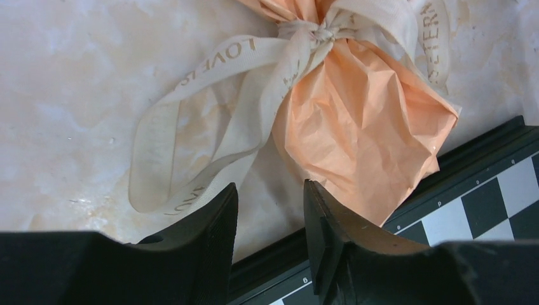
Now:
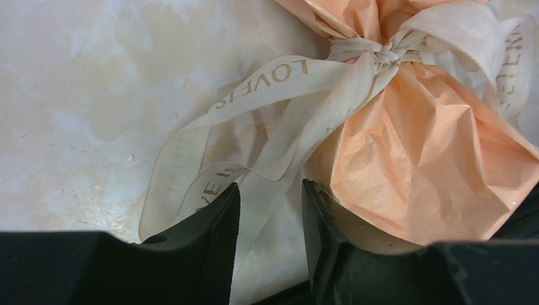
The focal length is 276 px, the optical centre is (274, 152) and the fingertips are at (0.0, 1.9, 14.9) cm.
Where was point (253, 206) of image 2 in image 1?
[227, 178]
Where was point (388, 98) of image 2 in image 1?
[331, 71]
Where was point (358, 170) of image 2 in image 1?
[309, 135]
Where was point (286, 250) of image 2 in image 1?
[259, 214]
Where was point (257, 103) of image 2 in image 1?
[216, 77]
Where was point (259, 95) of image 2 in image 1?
[216, 71]
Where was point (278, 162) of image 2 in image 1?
[242, 134]
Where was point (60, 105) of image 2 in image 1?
[44, 99]
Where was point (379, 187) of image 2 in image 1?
[329, 148]
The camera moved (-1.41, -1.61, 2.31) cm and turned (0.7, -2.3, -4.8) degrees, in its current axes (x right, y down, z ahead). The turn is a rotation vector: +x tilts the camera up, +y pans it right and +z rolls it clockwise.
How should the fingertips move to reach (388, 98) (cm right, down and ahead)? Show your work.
Same point in image 1: (331, 71)
Lens distortion: small
Corrected for the turn = (331, 71) rotated by (-0.7, 2.3, 4.8) degrees = (349, 79)
Parallax in x = 349 - 388 = -39 px
Pixels from centre = 349 - 274 = 75 px
Depth = (focal length * move right - pixels from centre * move ahead) / parallax = (276 * (-1.41) - 75 * 2.31) / (-39) = (-389.16 - 173.25) / (-39) = -562.41 / (-39) = 14.4 cm
Right of the camera = (x - centre x) * depth / focal length = (388 - 274) * 14.4 / 276 = 5.9 cm
Down from the camera = (y - centre y) * depth / focal length = (98 - 152) * 14.4 / 276 = -2.8 cm
Offset = (right, down, depth) - fingertips = (5.9, -2.8, 14.4) - (0.0, 1.9, 14.9) = (5.9, -4.7, -0.5) cm
If I closed now, would that point be between the fingertips? no
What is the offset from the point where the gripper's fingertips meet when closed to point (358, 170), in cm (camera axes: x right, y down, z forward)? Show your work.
Same point in image 1: (309, 135)
Lens distortion: small
Corrected for the turn = (309, 135) rotated by (-0.7, 2.3, 4.8) degrees = (321, 142)
Parallax in x = 321 - 358 = -37 px
Pixels from centre = 321 - 274 = 47 px
Depth = (focal length * move right - pixels from centre * move ahead) / parallax = (276 * (-1.41) - 47 * 2.31) / (-37) = (-389.16 - 108.57) / (-37) = -497.73 / (-37) = 13.5 cm
Right of the camera = (x - centre x) * depth / focal length = (358 - 274) * 13.5 / 276 = 4.1 cm
Down from the camera = (y - centre y) * depth / focal length = (170 - 152) * 13.5 / 276 = 0.9 cm
Offset = (right, down, depth) - fingertips = (4.1, 0.9, 13.5) - (0.0, 1.9, 14.9) = (4.1, -1.0, -1.4) cm
If I closed now, would that point be between the fingertips? maybe
